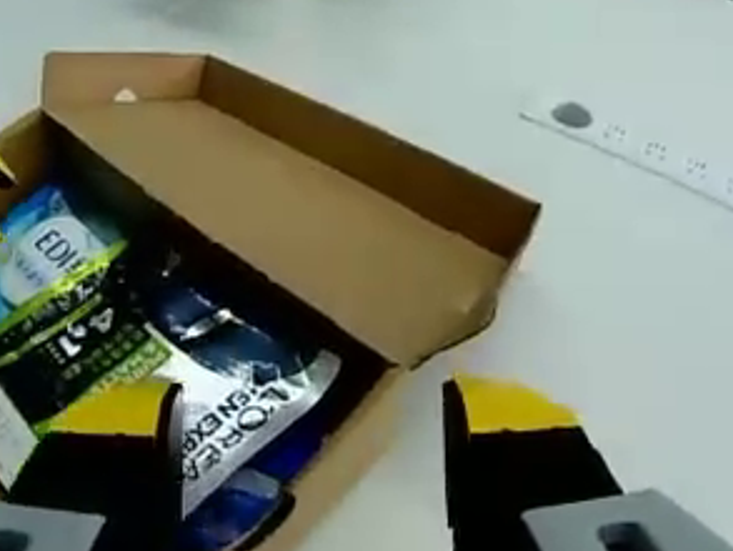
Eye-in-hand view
How far does the camera sit from the socket strip at x=659, y=159? Round it.

Roughly 0.41 m.

What depth does the camera see the surface at x=404, y=121 at? Round it.

Roughly 0.43 m.

what depth is the surface at x=16, y=234 at
Round it.

Roughly 0.30 m.

What is the depth value of the surface at x=193, y=514? Round it.

Roughly 0.18 m.

Taking the surface at x=313, y=534 as the reference, how far behind it is the surface at x=496, y=324 in depth? Round it.

Roughly 0.08 m.

From where this photo was taken, how far away is the surface at x=439, y=91? Round it.

Roughly 0.46 m.

Depth estimate for the surface at x=281, y=21, please. Round it.

Roughly 0.56 m.

